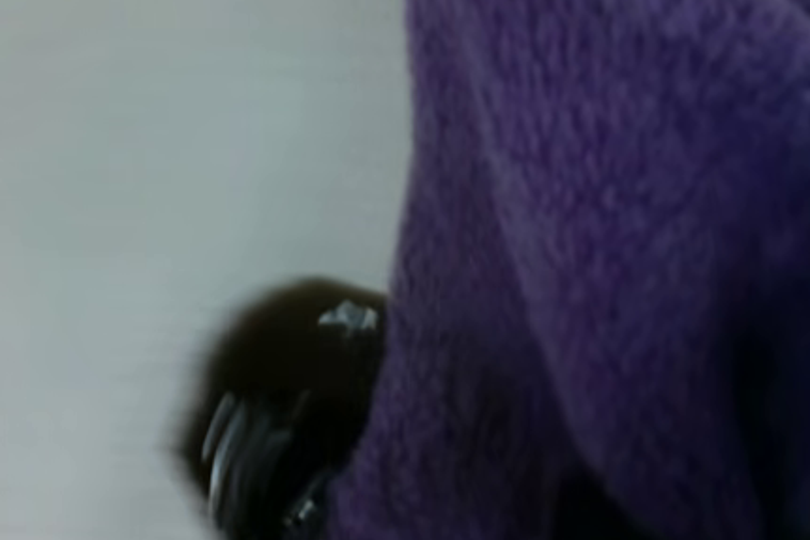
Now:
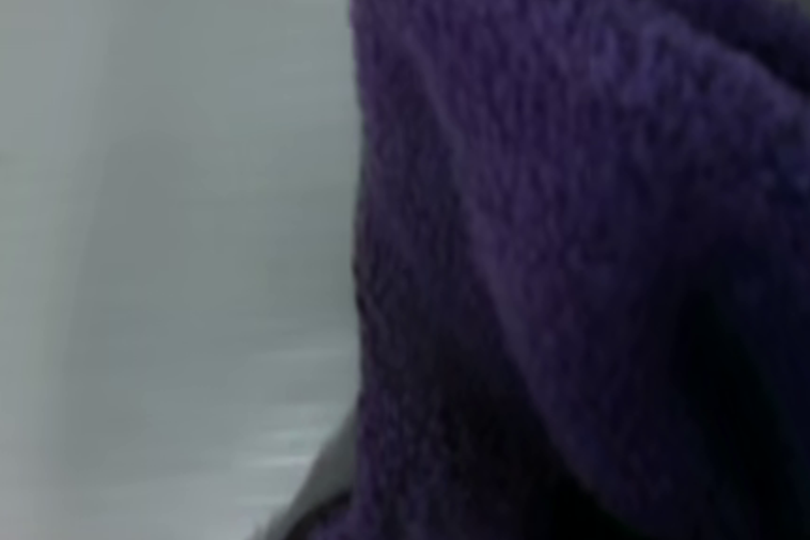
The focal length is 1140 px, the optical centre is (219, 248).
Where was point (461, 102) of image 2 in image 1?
moved
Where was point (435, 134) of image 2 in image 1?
moved
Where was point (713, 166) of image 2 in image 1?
moved
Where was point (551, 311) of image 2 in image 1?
moved
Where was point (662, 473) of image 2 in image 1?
moved
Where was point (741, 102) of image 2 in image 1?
moved
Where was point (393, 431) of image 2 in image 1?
moved
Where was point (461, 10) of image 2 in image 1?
moved
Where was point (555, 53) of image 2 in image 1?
moved
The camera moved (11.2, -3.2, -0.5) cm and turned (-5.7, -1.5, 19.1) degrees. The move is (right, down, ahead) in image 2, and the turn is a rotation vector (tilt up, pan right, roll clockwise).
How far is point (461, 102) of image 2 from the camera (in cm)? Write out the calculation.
In image 1: it moved, so can't triangulate
Depth ~ 10.8 cm
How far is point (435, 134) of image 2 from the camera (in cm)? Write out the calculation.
In image 1: it moved, so can't triangulate
Depth ~ 11.3 cm
